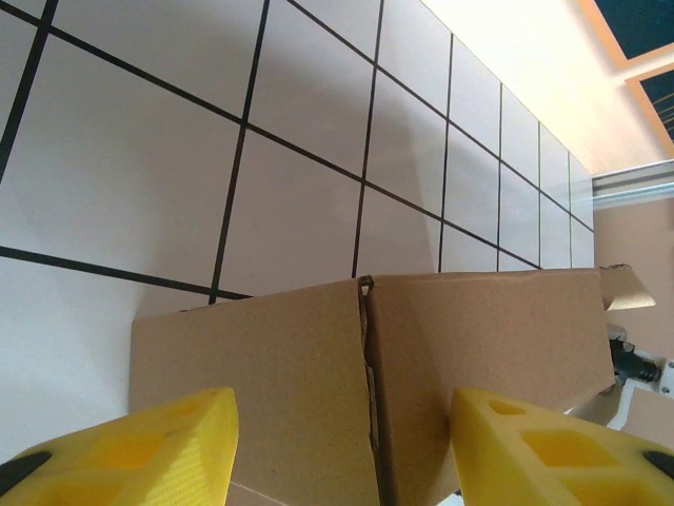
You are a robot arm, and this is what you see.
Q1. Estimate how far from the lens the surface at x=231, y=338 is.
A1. 12.4 cm

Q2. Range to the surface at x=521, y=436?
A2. 6.8 cm

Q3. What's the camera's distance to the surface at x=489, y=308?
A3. 11.3 cm

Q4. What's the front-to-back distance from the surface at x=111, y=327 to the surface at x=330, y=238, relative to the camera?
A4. 9.2 cm

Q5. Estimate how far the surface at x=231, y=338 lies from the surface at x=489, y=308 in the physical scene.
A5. 7.5 cm

